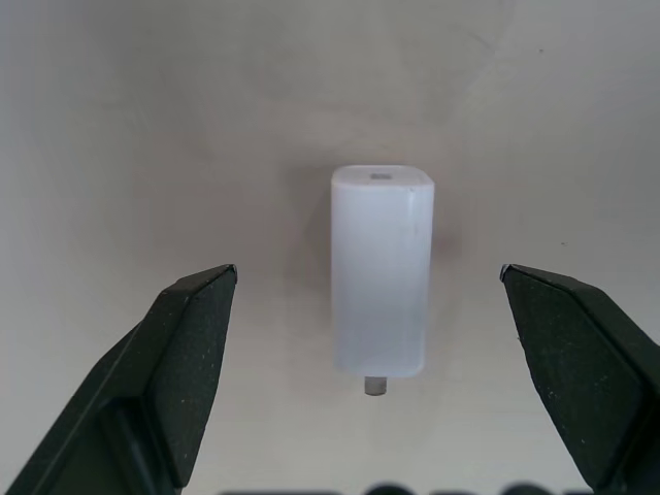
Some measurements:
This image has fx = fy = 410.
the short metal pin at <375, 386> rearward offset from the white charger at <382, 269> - 2.3 centimeters
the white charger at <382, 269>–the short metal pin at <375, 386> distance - 4.2 centimeters
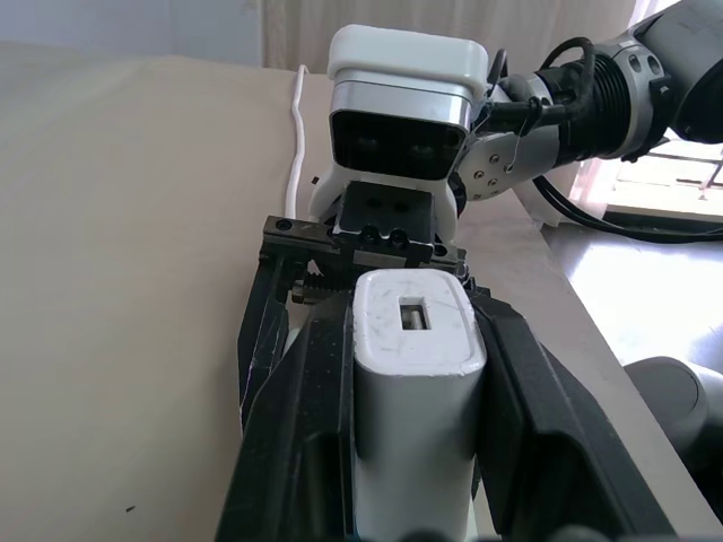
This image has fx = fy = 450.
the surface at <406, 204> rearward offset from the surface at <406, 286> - 7.1 centimeters
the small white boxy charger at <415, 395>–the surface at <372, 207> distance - 9.9 centimeters
